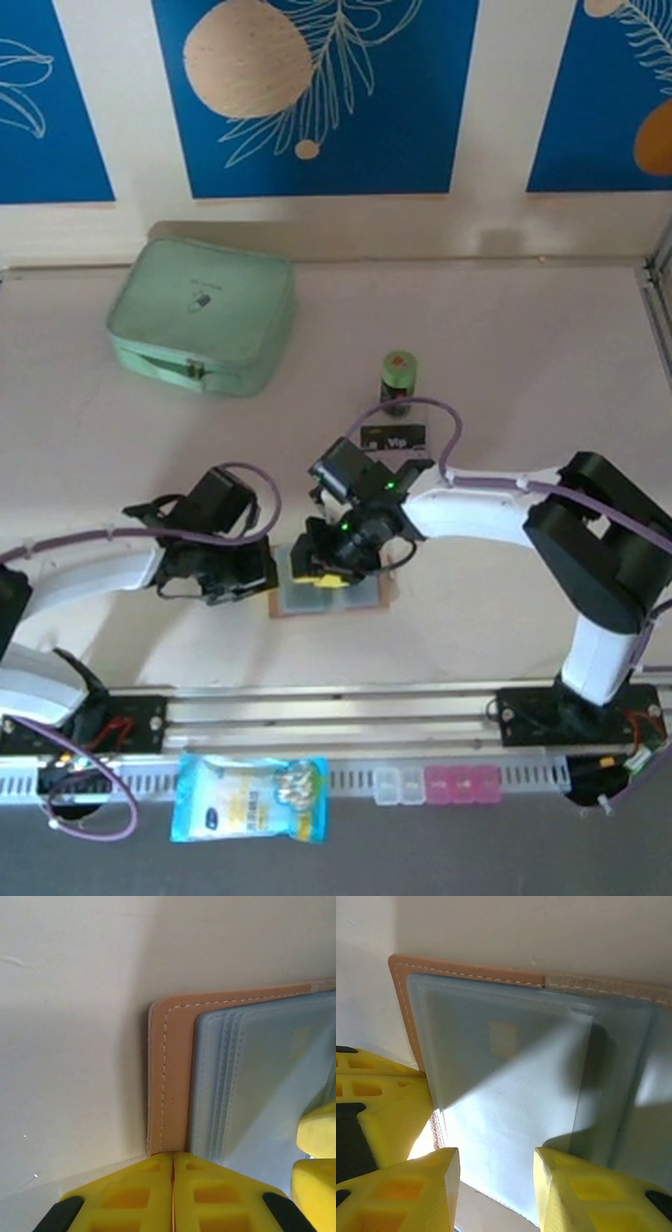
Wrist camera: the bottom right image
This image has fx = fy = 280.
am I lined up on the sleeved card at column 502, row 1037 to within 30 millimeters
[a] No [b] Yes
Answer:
a
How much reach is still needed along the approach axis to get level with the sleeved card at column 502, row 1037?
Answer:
7 millimeters
